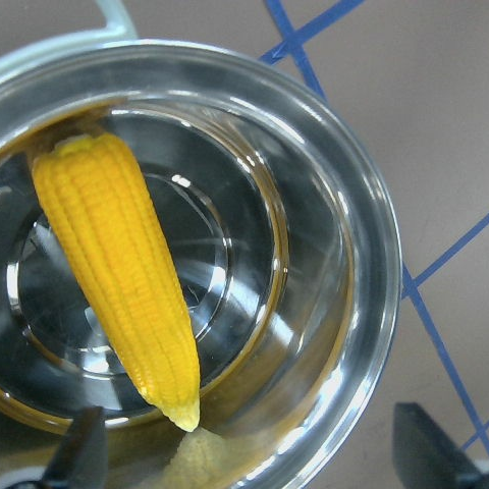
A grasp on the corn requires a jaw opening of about 45 millimeters.
